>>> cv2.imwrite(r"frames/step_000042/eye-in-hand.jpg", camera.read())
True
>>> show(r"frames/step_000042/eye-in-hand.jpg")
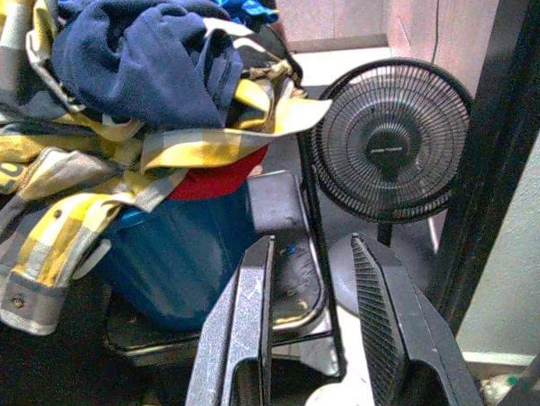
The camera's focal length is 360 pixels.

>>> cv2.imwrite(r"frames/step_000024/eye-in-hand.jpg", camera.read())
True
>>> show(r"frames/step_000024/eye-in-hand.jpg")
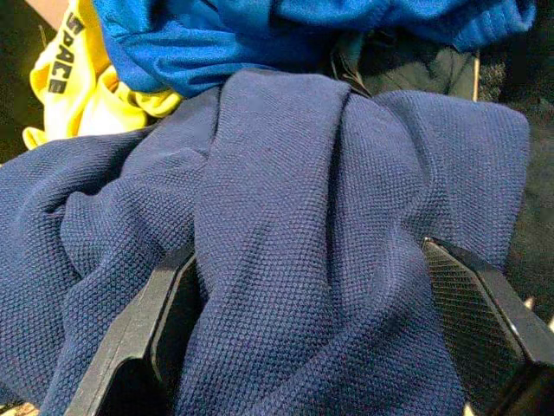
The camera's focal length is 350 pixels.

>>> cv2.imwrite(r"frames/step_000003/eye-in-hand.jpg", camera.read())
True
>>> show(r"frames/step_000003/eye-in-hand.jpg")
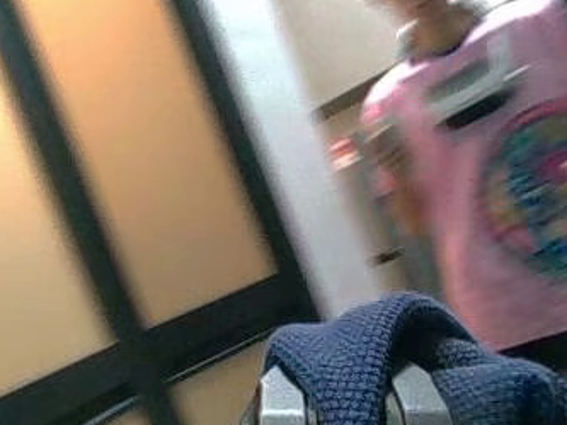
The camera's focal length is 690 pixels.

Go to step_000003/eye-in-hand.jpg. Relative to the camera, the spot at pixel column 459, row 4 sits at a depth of 48.7 inches.
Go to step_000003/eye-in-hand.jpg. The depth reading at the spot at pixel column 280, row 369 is 3.7 inches.
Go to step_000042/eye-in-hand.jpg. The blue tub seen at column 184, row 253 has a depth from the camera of 18.5 inches.
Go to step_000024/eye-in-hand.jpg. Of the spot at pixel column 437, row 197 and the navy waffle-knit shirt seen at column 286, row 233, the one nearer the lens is the navy waffle-knit shirt seen at column 286, row 233.
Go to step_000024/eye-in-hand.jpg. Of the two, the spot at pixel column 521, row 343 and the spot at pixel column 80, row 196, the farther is the spot at pixel column 80, row 196.
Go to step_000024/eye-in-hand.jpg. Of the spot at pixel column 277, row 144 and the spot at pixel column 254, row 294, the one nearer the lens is the spot at pixel column 254, row 294.
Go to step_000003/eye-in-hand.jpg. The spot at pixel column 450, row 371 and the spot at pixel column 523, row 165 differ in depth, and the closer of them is the spot at pixel column 450, row 371.
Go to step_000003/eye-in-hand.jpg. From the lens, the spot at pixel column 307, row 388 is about 3.5 inches away.
